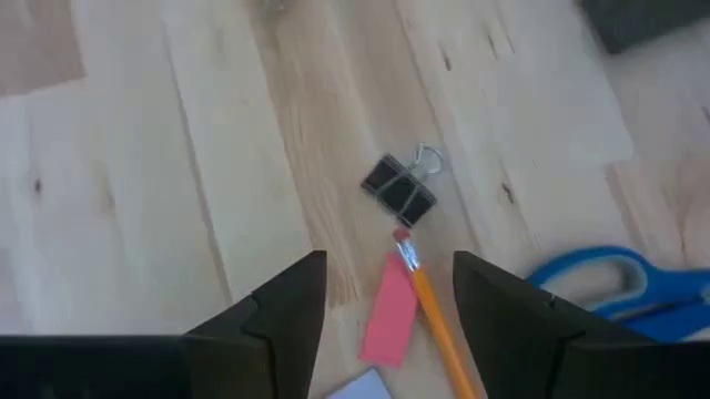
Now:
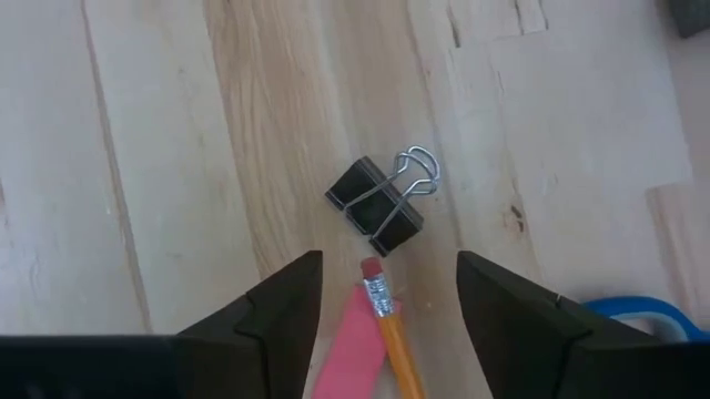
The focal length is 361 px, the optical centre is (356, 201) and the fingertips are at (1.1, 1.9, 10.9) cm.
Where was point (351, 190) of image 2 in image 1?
[380, 179]
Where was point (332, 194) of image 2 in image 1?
[366, 184]
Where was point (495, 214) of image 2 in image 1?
[490, 191]
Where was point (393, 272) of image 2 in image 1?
[418, 240]
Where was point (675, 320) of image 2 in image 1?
[635, 260]
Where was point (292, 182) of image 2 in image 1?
[334, 178]
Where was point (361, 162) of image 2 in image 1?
[385, 158]
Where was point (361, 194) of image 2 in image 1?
[387, 182]
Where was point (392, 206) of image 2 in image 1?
[411, 189]
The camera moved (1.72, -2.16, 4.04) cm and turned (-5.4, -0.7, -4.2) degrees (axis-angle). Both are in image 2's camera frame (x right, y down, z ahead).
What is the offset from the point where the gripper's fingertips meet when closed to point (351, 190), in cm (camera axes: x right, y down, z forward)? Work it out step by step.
Match in image 1: (380, 179)
Lens distortion: small
Without the rotation = (380, 179) rotated by (5.4, 0.7, 4.2) degrees = (388, 147)
Disparity in y = 147 - 190 = -43 px
Pixels from centre = 147 - 201 = -54 px
Depth = (focal length * move down - pixels from centre * move ahead) / disparity = (361 * (-2.16) - (-54) * 4.04) / (-43) = (-779.76 - (-218.16)) / (-43) = -561.6 / (-43) = 13.1 cm
Right of the camera = (x - centre x) * depth / focal length = (351 - 356) * 13.1 / 361 = -0.2 cm
Down from the camera = (y - centre y) * depth / focal length = (190 - 201) * 13.1 / 361 = -0.4 cm
From the fingertips = (right, down, depth) - fingertips = (-0.2, -0.4, 13.1) - (1.1, 1.9, 10.9) = (-1.3, -2.3, 2.2) cm
Would the fingertips close on that exact spot? no
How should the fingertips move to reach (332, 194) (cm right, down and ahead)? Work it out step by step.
Match in image 1: (366, 184)
Lens distortion: small
Without the rotation = (366, 184) rotated by (5.4, 0.7, 4.2) degrees = (373, 151)
Disparity in y = 151 - 194 = -43 px
Pixels from centre = 151 - 201 = -50 px
Depth = (focal length * move down - pixels from centre * move ahead) / disparity = (361 * (-2.16) - (-50) * 4.04) / (-43) = (-779.76 - (-202)) / (-43) = -577.76 / (-43) = 13.4 cm
Right of the camera = (x - centre x) * depth / focal length = (332 - 356) * 13.4 / 361 = -0.9 cm
Down from the camera = (y - centre y) * depth / focal length = (194 - 201) * 13.4 / 361 = -0.3 cm
From the fingertips = (right, down, depth) - fingertips = (-0.9, -0.3, 13.4) - (1.1, 1.9, 10.9) = (-2.0, -2.2, 2.5) cm
Would the fingertips close on that exact spot? no
